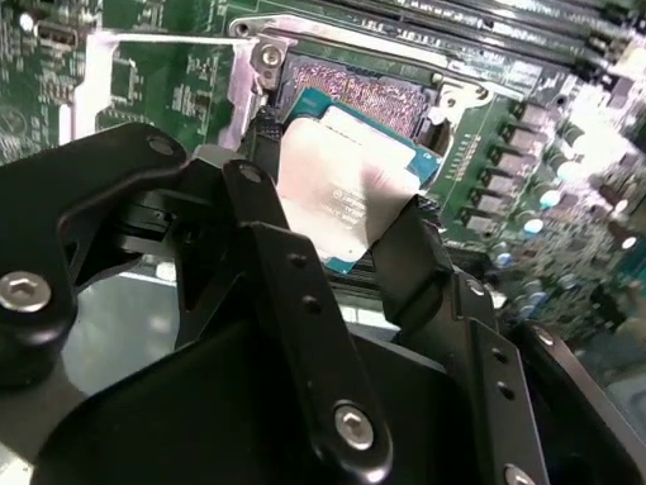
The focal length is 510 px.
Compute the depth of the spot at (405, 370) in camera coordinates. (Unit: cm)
The spot at (405, 370) has a depth from the camera of 8.8 cm.
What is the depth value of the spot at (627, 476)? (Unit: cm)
In camera coordinates, the spot at (627, 476) has a depth of 8.7 cm.
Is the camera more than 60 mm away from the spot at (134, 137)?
Yes
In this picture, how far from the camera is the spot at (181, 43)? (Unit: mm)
Measured from the camera, the spot at (181, 43) is 179 mm away.
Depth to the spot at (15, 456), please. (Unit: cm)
From the viewpoint of this photo, the spot at (15, 456) is 5.5 cm away.
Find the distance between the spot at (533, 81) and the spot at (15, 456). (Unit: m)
Measured point to point, the spot at (533, 81) and the spot at (15, 456) are 0.198 m apart.
